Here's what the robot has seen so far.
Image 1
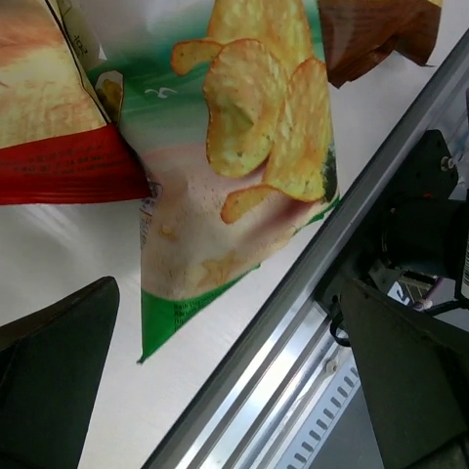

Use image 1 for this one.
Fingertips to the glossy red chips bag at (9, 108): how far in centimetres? ~10.1 centimetres
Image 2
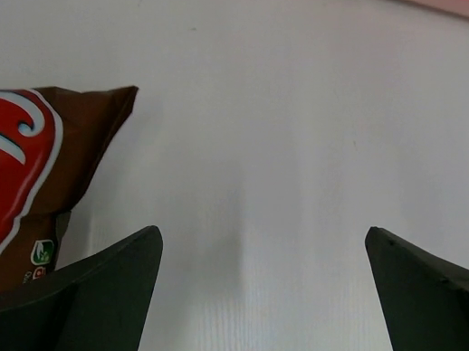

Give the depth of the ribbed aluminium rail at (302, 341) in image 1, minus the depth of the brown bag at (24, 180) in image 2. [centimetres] 13.2 centimetres
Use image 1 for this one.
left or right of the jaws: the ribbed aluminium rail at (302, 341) right
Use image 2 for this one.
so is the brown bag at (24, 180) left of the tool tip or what yes
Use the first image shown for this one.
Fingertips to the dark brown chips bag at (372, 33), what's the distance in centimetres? ~16.8 centimetres
